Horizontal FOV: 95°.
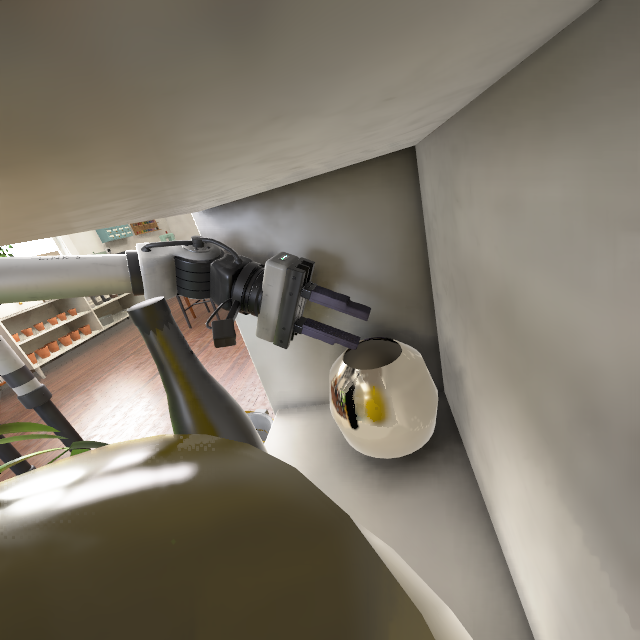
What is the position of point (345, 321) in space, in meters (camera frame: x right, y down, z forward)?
(0.040, 0.002, 0.460)

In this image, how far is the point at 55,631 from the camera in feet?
0.121

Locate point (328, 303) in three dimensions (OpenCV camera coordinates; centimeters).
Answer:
(1.0, -2.0, 34.7)

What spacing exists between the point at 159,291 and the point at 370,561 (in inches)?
14.66

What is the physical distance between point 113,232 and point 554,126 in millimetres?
5500

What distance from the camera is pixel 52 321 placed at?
125.13 inches

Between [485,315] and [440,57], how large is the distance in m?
0.161

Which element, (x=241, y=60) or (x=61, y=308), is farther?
(x=61, y=308)

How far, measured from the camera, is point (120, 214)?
0.205m

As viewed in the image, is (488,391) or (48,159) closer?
(48,159)

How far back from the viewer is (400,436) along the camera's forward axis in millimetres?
339

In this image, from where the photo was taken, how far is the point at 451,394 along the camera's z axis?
1.360ft

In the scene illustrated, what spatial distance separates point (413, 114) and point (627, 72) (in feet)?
0.318

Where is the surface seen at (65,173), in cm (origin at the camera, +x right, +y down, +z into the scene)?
(-7.3, -4.2, 8.4)

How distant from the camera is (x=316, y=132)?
0.125 meters

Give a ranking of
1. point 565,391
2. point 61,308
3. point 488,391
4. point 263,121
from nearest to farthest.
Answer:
point 263,121
point 565,391
point 488,391
point 61,308

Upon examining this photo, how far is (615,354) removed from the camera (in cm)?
8.6

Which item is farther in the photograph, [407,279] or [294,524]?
[407,279]

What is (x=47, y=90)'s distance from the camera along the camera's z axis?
0.044 metres

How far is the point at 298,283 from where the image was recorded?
33.3cm

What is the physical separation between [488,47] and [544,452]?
6.68 inches

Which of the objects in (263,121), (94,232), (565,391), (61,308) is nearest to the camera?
(263,121)

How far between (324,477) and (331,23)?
17.24 inches
